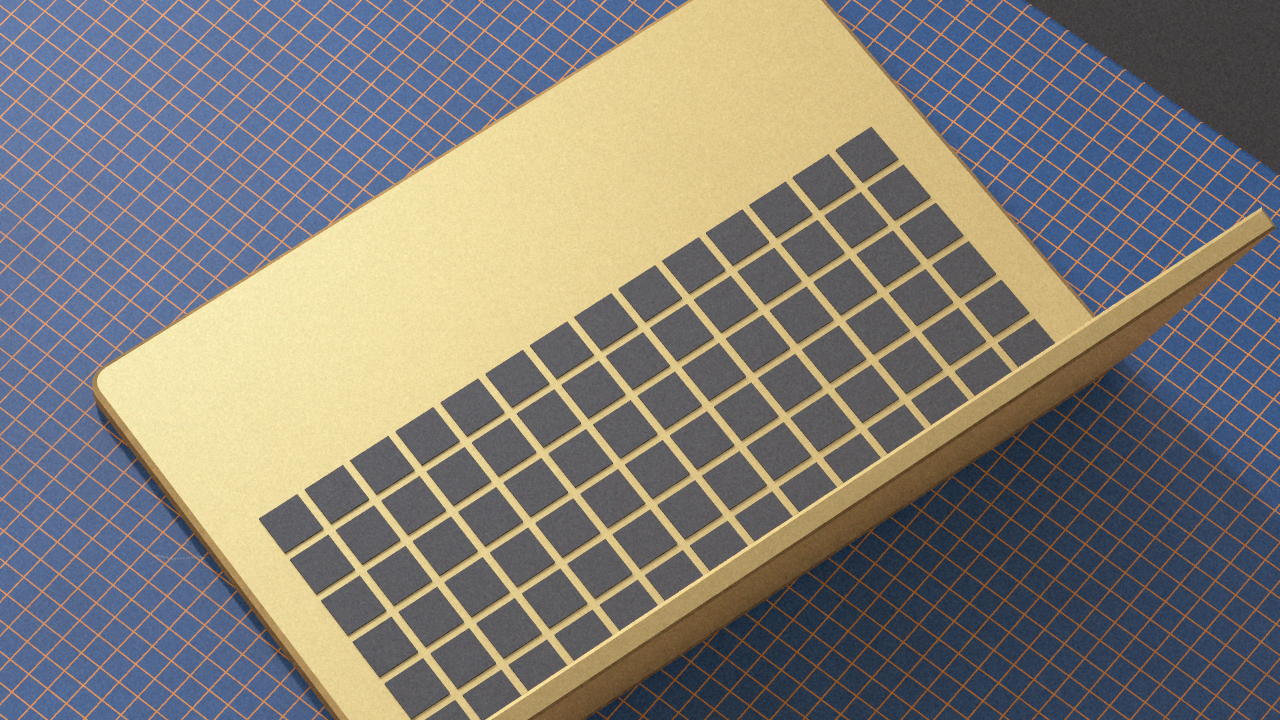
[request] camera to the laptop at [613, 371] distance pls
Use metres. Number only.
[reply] 1.87
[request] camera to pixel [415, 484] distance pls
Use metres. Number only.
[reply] 1.85
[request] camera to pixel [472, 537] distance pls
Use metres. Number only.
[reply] 1.84
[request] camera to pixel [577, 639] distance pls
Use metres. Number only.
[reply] 1.83
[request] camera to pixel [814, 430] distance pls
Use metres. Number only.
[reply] 1.86
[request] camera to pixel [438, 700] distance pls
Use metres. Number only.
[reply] 1.82
